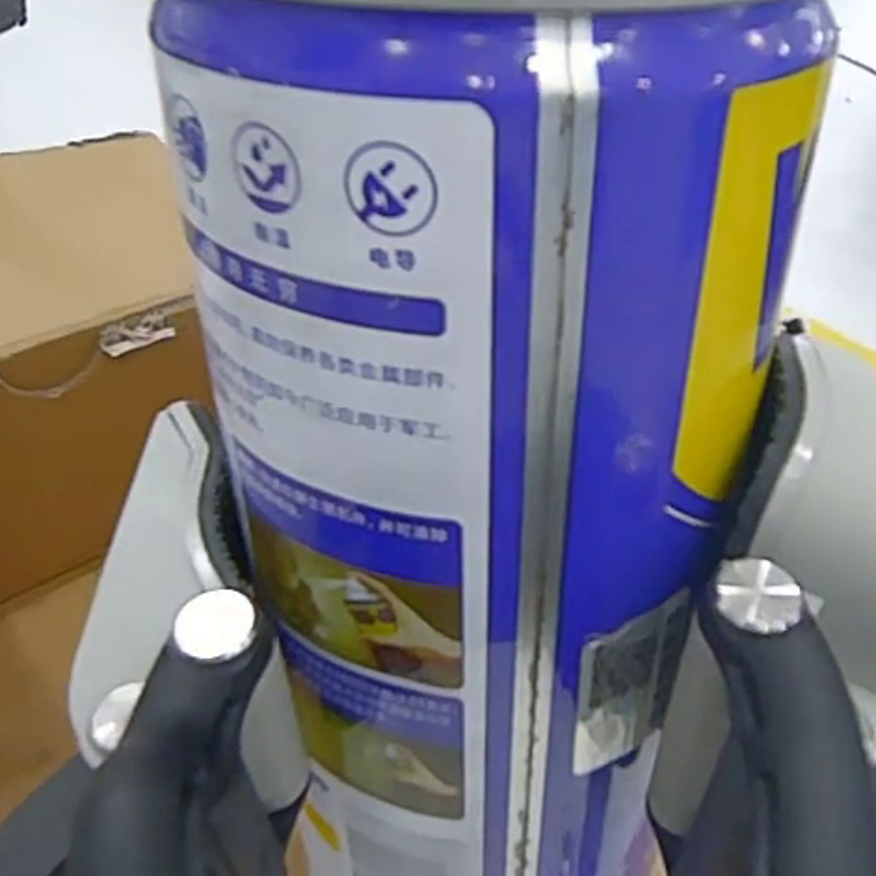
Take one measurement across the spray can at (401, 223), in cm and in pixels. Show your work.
Real size ≈ 5.6 cm
Opposite edges: (185, 223), (798, 223)
Apparent size = 798 - 185 = 613 px
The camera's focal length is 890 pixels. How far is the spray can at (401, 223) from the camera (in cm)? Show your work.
Depth = focal length * real size / apparent size = 890 * 5.6 / 613 = 8.1 cm
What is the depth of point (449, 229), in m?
0.069
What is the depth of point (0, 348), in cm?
40.2
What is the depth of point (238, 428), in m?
0.090
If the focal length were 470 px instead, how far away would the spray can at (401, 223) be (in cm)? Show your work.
Depth = focal length * real size / apparent size = 470 * 5.6 / 613 = 4.3 cm
